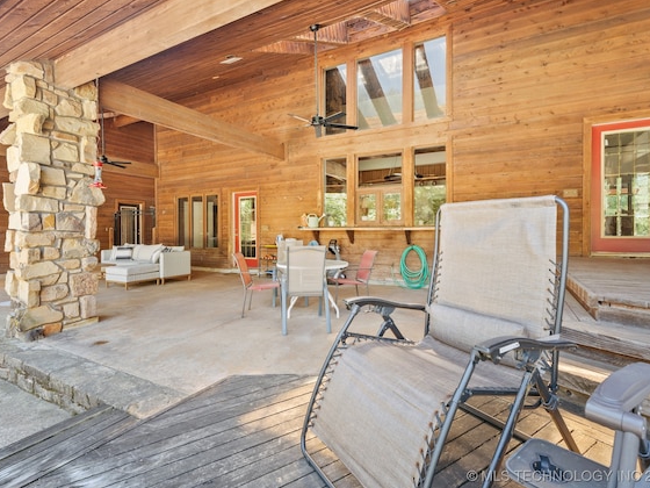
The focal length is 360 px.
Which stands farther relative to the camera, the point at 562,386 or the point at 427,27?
the point at 427,27

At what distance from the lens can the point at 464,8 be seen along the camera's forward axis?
596 centimetres

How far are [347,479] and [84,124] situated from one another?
4.15 m

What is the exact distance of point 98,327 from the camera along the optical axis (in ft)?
12.1

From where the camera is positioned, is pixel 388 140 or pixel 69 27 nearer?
pixel 69 27

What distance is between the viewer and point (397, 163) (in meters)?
6.91

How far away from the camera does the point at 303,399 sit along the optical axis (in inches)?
80.8

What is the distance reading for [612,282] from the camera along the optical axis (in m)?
2.87

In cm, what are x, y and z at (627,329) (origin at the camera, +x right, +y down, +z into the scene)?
(171, 48, 212)

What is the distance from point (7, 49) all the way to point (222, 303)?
3.51m

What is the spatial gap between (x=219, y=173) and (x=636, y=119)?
790cm

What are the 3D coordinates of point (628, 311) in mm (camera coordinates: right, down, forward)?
(1754, 393, 2169)

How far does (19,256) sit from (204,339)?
200 cm

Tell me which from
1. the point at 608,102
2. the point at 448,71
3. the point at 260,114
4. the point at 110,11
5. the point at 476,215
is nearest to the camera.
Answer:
the point at 476,215

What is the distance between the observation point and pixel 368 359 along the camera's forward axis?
1445mm

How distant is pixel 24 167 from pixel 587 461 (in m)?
4.43

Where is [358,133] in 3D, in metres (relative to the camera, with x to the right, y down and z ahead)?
(0.64, -2.19, 7.10)

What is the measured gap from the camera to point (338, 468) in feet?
4.77

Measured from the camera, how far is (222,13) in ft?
8.31

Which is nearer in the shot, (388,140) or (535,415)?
(535,415)

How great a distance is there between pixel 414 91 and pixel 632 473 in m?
6.80

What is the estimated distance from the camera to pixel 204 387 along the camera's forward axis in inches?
87.3

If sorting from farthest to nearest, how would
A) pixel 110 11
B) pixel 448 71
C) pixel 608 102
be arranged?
pixel 448 71 → pixel 608 102 → pixel 110 11
